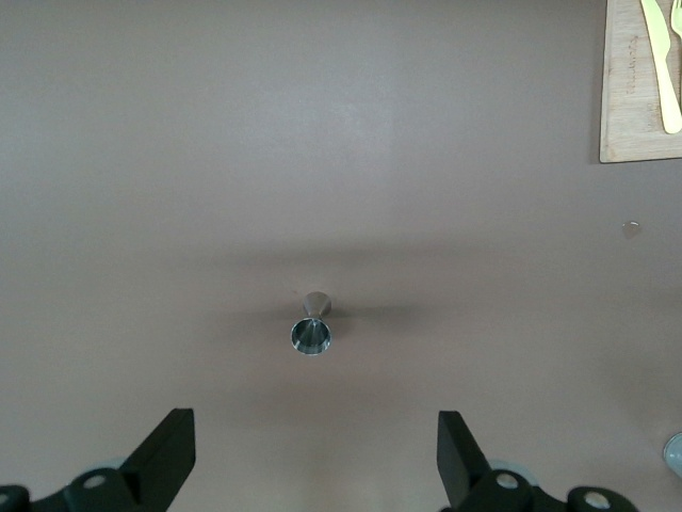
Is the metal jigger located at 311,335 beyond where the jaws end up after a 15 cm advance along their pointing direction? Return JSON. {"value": true}
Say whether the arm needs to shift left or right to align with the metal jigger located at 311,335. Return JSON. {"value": "left"}
